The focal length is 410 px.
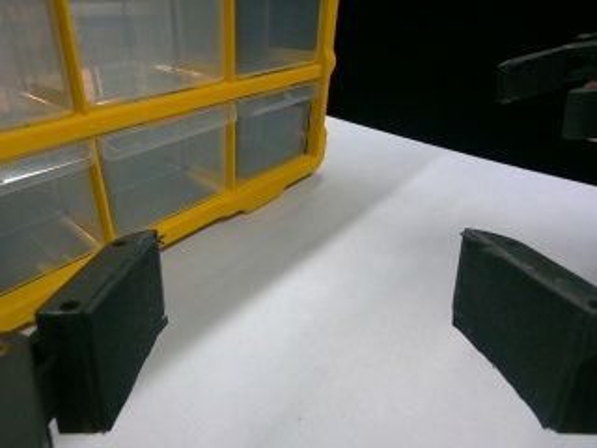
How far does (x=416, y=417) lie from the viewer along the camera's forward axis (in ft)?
0.72

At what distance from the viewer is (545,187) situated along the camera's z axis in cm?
47.8

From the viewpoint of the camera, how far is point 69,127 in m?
0.22

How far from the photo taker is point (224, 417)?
0.21 metres

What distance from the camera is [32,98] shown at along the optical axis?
0.21m

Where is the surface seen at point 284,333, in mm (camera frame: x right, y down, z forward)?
(-9, 70, 259)

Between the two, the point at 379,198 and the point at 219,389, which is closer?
the point at 219,389

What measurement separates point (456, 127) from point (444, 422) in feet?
2.62

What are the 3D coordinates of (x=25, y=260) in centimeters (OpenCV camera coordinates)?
(-16.3, 2.2, 23.1)

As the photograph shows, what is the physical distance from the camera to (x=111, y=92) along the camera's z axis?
0.792 ft

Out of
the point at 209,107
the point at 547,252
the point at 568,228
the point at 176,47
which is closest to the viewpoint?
the point at 176,47

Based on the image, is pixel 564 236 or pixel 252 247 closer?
pixel 252 247

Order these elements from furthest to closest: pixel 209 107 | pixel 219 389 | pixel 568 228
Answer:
1. pixel 568 228
2. pixel 209 107
3. pixel 219 389

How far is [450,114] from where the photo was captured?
90.1 centimetres

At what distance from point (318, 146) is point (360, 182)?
0.207ft

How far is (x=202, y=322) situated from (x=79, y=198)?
11.0cm

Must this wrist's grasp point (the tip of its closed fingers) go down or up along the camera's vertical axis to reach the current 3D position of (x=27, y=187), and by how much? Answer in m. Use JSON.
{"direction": "up", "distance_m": 0.027}

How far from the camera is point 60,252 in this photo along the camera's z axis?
24.8cm

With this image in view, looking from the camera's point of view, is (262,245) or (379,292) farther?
(262,245)

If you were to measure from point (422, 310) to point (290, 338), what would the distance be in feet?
0.33

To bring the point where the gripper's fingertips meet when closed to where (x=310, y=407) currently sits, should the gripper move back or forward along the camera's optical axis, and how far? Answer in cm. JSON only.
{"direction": "forward", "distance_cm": 10.3}

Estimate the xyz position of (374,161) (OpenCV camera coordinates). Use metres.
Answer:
(0.093, -0.078, 0.509)

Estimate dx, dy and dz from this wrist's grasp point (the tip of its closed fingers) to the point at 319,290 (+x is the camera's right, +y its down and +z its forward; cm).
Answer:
(1.2, 4.1, 18.4)

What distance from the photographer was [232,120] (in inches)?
12.54

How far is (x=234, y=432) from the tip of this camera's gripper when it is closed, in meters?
0.14

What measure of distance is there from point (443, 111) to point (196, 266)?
77.4cm

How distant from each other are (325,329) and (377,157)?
12.19 inches
